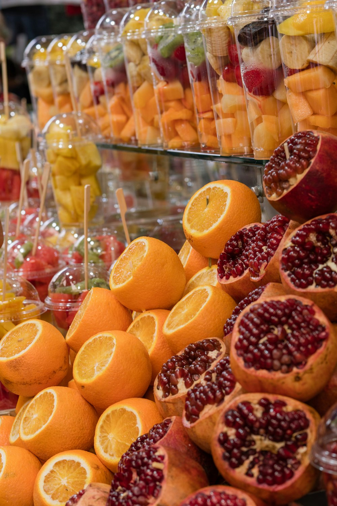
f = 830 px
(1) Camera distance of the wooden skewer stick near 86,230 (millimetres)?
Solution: 976 millimetres
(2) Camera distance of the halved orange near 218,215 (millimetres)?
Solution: 848 millimetres
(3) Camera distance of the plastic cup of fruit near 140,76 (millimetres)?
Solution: 1127 millimetres
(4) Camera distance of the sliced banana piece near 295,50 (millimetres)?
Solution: 782 millimetres
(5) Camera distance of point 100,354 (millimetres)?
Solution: 811 millimetres
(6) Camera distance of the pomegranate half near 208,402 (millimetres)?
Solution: 687 millimetres
